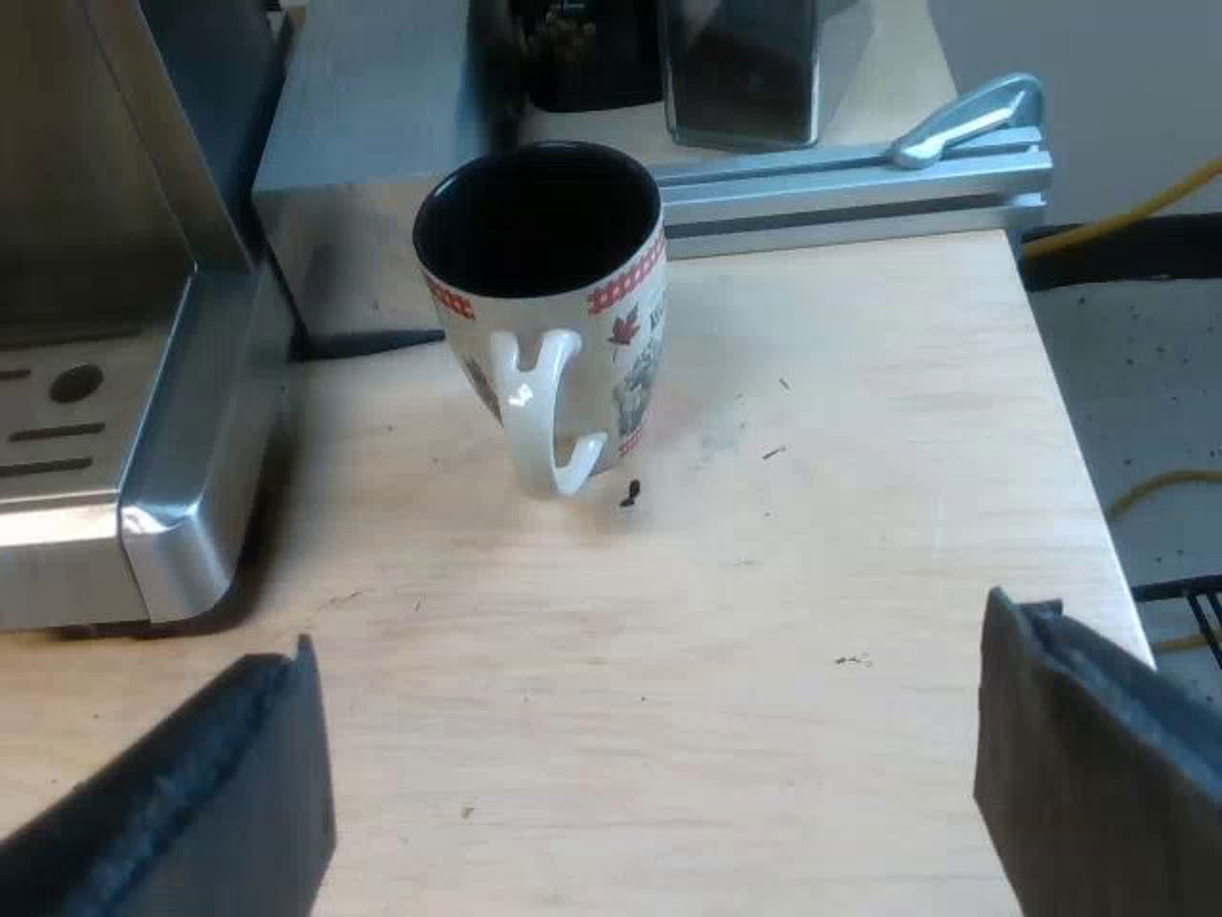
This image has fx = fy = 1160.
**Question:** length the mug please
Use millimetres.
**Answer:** 118 millimeters.

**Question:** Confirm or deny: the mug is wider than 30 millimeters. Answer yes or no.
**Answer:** Yes.

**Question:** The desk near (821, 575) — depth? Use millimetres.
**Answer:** 403 millimeters.

